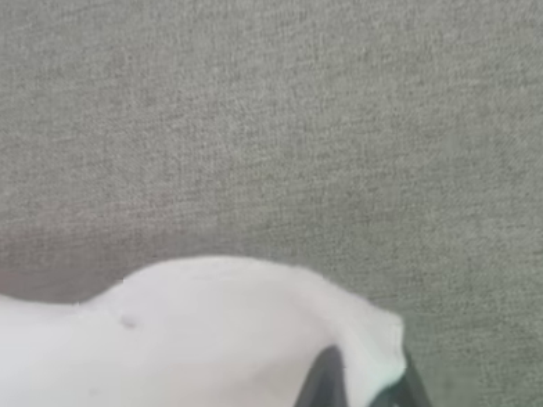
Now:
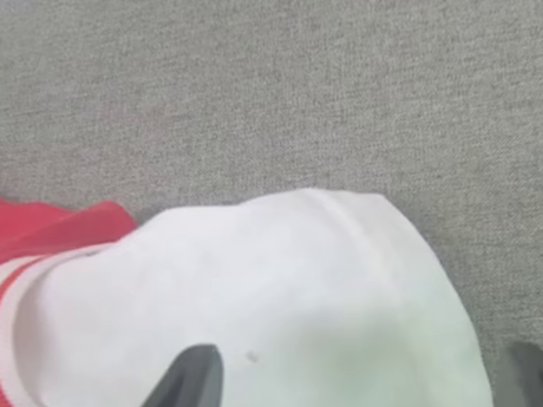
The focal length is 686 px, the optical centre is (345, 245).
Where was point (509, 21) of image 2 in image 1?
[367, 105]
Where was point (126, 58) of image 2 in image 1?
out of view
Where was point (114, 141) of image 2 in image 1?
out of view
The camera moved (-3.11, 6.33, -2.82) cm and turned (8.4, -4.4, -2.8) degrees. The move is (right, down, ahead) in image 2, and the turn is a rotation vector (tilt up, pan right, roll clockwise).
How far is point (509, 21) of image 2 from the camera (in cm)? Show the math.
Match in image 1: (367, 105)
Lens distortion: small
With the camera's turn undone = (367, 105) rotated by (-8.4, 4.4, 2.8) degrees = (423, 209)
Shift in y = 209 - 21 = 188 px
Pixels from centre = 209 - 245 = -36 px
Depth = (focal length * move down - pixels from centre * move ahead) / shift = (686 * 6.33 - (-36) * (-2.82)) / 188 = (4342.38 - 101.52) / 188 = 4240.86 / 188 = 22.6 cm
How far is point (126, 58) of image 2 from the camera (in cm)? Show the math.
Match in image 1: out of view, so can't triangulate
Depth by eye ≈ 26.8 cm
